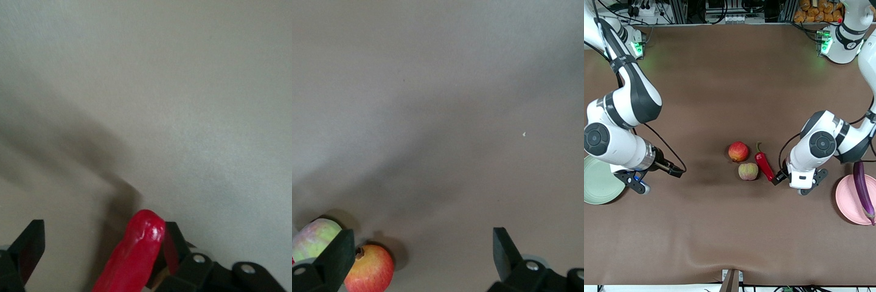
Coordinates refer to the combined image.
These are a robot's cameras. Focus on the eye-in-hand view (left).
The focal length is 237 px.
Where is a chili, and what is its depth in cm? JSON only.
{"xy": [132, 256], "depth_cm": 18.2}
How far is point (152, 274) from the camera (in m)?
0.227
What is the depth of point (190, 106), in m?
0.198
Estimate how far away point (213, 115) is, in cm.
20.1
